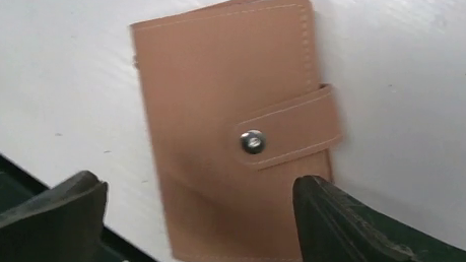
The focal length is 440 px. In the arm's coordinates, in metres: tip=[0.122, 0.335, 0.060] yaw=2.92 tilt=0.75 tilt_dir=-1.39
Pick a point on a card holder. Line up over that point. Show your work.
Card holder: at (243, 122)
Spot straight below the gripper: (228, 160)
Offset right in the image ~ 0.005 m
Offset up in the image ~ 0.017 m
Image right, in the arm's axes = (cos(yaw), sin(yaw)) = (cos(2.92), sin(2.92)) = (-0.976, 0.220)
Image up, in the arm's axes = (-sin(yaw), cos(yaw)) = (-0.220, -0.976)
Move = offset right * image right + offset up * image up = 0.005 * (-0.976, 0.220) + 0.017 * (-0.220, -0.976) = (-0.009, -0.015) m
New position = tip + move = (0.122, 0.335) + (-0.009, -0.015) = (0.113, 0.320) m
Distance to move = sqrt((-0.009)**2 + (-0.015)**2) = 0.017 m
Lined up to begin with (within 0.02 m)? 0.017 < 0.02, so yes
